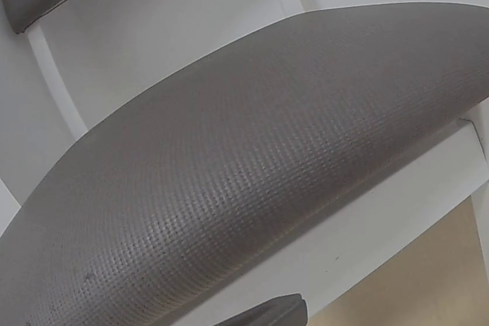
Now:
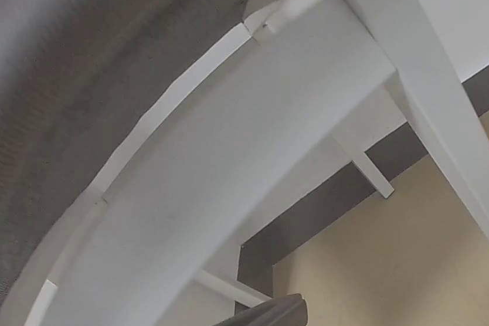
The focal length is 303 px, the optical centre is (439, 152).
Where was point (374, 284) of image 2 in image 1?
[356, 301]
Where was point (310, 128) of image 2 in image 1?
[436, 210]
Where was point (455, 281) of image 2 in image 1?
[434, 311]
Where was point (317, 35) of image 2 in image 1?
[458, 154]
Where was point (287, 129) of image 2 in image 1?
[425, 210]
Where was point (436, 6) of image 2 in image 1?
hidden
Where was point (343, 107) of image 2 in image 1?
[456, 199]
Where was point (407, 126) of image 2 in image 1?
hidden
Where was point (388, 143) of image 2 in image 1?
hidden
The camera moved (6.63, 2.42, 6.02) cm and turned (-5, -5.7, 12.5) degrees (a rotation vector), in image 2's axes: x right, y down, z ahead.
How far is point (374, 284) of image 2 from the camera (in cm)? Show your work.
Same point in image 1: (356, 301)
Lens distortion: too large to triangulate
Depth by eye ≈ 47.3 cm
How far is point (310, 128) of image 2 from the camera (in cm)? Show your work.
Same point in image 1: (436, 210)
Lens distortion: too large to triangulate
Depth by eye ≈ 10.4 cm
